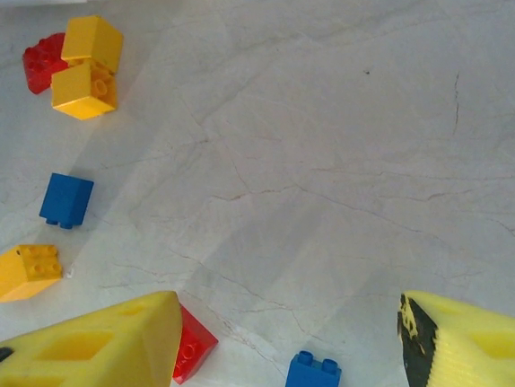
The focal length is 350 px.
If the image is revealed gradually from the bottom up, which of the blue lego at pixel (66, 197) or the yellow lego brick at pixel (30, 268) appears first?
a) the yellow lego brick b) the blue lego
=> a)
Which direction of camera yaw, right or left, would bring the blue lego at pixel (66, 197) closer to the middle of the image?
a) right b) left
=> b)
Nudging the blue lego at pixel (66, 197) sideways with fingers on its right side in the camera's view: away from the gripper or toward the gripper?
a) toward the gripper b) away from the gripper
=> b)
